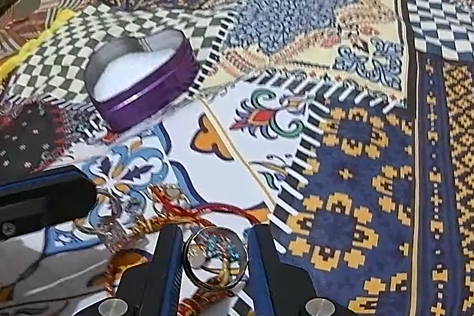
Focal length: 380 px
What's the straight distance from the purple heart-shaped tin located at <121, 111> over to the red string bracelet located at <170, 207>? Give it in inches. 5.0
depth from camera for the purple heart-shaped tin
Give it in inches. 11.6
